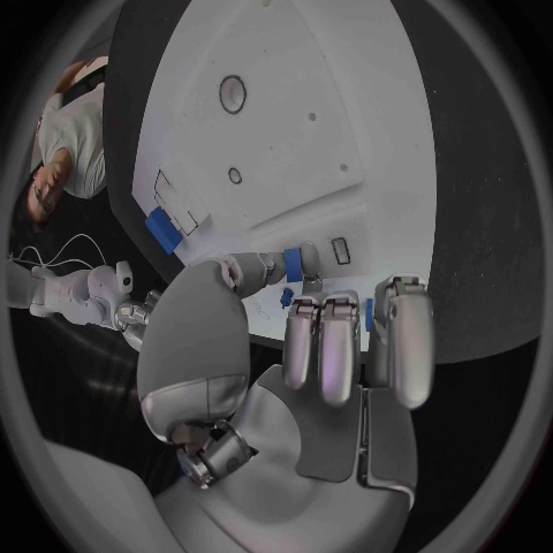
more remote of the surface at (274,192) and the surface at (165,221) = The surface at (165,221)
sensor-to-surface at (313,119) distance = 0.070 m
estimated depth of the surface at (168,217) = 0.204 m
the surface at (398,265) depth estimate = 0.111 m
depth at the surface at (315,176) = 0.093 m
